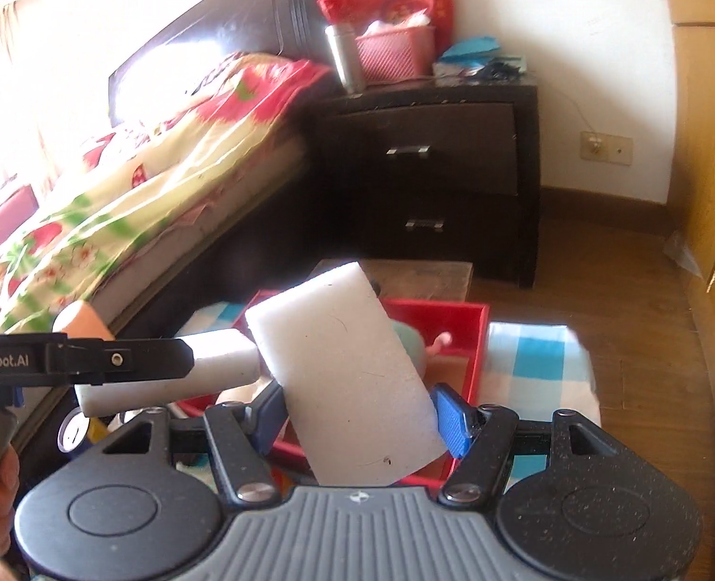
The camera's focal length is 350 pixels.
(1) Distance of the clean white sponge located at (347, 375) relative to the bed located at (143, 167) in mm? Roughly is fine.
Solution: 783 mm
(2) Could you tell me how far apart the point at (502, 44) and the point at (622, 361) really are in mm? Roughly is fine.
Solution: Straight line: 857 mm.
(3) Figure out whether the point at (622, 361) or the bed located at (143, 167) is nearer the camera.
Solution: The point at (622, 361), by the look of it.
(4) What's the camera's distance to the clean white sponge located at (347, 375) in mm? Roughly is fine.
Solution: 125 mm from the camera.
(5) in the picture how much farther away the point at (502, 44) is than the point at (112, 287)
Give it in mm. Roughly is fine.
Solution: Estimated 295 mm.
